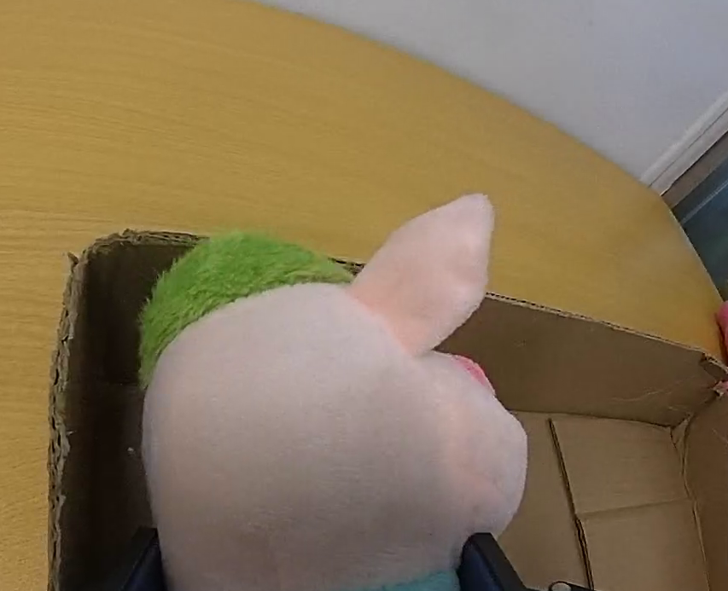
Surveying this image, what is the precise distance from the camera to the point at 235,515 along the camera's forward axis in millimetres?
88

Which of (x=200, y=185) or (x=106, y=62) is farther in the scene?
(x=106, y=62)

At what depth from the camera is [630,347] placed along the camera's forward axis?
262mm

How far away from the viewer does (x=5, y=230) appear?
21.6 centimetres

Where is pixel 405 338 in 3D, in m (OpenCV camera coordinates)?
(0.009, 0.009, 0.113)

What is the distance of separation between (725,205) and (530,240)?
0.626 metres

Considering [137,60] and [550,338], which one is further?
[137,60]

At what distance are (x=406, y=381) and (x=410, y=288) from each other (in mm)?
22

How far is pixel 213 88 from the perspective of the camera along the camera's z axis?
1.209 ft

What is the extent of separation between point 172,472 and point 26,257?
0.593 feet

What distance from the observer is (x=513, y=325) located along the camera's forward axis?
226 mm

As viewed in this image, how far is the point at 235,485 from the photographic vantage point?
0.089m

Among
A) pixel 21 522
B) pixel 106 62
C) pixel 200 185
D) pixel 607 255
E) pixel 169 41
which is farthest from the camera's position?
pixel 607 255

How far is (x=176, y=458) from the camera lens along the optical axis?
0.307ft

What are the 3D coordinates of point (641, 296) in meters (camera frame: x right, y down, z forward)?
(0.303, -0.011, 0.517)

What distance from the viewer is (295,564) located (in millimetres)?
87

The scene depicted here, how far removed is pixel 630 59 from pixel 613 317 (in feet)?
1.453

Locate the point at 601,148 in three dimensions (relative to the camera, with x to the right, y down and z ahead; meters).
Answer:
(0.388, -0.254, 0.778)

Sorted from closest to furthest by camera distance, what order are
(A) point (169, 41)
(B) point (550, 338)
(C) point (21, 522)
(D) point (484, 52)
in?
1. (C) point (21, 522)
2. (B) point (550, 338)
3. (A) point (169, 41)
4. (D) point (484, 52)

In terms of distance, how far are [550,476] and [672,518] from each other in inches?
5.58

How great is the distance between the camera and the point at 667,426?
36.7cm

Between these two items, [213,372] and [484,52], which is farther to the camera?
[484,52]

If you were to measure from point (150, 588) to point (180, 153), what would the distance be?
0.276 meters
